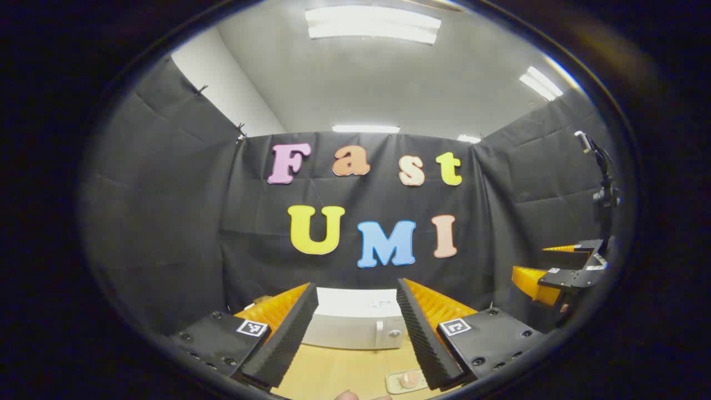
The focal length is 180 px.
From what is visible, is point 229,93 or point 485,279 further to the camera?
point 229,93

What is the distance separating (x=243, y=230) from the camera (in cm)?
102.9

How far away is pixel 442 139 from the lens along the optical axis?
136.3 cm

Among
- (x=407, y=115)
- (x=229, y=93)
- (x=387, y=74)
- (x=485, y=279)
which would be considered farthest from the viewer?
(x=407, y=115)

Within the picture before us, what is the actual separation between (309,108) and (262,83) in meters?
1.104

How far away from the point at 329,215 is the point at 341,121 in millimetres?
2749

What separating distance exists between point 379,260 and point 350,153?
2.924 ft

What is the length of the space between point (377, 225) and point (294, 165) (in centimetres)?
77.9

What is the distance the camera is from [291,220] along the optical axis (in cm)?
110.0

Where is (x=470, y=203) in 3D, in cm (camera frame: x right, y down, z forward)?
(89.0, 1.2, 115.7)

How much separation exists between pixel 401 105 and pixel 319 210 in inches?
103.51

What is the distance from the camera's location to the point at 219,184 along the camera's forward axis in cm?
99.8

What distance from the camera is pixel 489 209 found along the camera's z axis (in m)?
1.033

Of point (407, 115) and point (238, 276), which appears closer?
point (238, 276)

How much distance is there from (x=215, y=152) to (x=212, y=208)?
466 mm

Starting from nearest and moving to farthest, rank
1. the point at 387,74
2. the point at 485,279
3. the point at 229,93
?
the point at 485,279, the point at 229,93, the point at 387,74

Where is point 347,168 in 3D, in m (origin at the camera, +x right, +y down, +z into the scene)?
(-0.053, -0.279, 1.249)

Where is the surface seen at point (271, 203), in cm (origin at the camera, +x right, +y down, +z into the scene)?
(-57.4, 1.1, 112.3)

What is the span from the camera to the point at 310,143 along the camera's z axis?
4.339ft

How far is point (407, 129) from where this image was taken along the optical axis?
10.301 feet

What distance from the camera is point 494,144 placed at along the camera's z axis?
103.8 centimetres

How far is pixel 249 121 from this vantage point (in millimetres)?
2078
